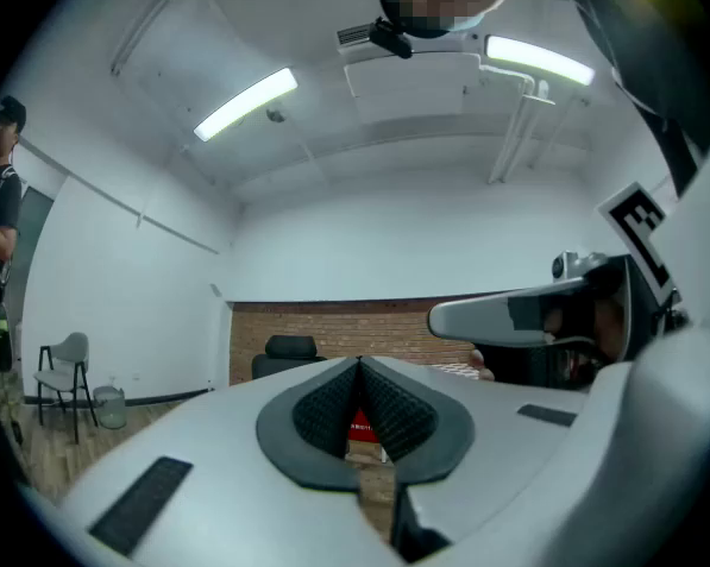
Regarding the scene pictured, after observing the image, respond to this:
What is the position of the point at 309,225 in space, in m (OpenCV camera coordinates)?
(-0.574, -0.737, 2.172)

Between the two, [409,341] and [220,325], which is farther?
[220,325]

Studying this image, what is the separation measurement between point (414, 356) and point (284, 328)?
4.827 feet

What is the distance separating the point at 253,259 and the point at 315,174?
1433 mm

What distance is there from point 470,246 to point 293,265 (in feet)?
6.434

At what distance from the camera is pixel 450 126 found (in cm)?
132.7

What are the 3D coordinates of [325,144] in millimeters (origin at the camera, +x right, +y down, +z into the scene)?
(-340, -1558, 1686)

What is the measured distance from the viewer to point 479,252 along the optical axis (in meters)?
1.547

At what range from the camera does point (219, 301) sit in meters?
2.195

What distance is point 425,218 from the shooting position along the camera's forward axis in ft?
5.858

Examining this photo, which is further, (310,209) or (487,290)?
(310,209)

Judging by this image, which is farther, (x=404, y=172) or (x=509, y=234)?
(x=404, y=172)

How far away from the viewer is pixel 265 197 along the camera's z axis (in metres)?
2.497

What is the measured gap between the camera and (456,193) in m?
1.763

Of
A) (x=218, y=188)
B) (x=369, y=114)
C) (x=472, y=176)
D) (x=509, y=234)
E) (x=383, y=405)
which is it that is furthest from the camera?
(x=218, y=188)

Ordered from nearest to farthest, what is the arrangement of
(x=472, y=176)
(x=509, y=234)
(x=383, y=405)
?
(x=383, y=405) → (x=509, y=234) → (x=472, y=176)

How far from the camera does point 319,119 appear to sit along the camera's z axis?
4.619 feet

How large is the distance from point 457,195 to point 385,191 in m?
0.843

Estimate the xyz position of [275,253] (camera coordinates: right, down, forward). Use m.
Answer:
(-1.037, -0.382, 2.210)

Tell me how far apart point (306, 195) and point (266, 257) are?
1028 millimetres

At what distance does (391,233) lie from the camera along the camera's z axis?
1.843 m

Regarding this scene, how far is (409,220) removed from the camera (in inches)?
71.94

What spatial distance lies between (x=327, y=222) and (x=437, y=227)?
1.264 meters
